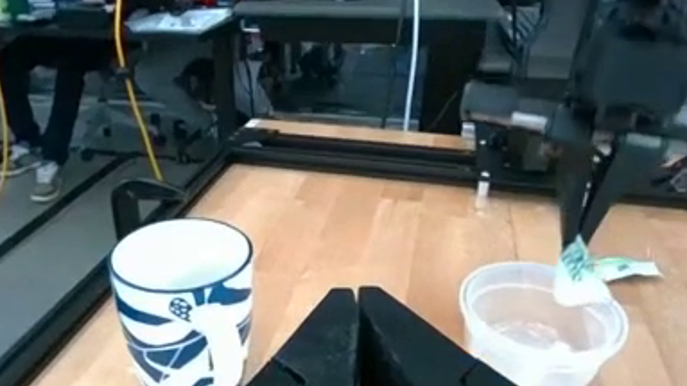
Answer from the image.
> How far back is the spot at 320,144 relative to the spot at 582,334, as seen by the camera? I need it in cm. Leave out the unit.
36.0
> depth from camera for the spot at 117,122
I need it in cm. Leave out the unit.
324.1
> The spot at 153,149: how much farther than the spot at 72,322? I need it in cm. Leave out the unit.
256.5
> Distance from camera: which is greater, the spot at 481,333 or the spot at 354,302?
spot at 481,333
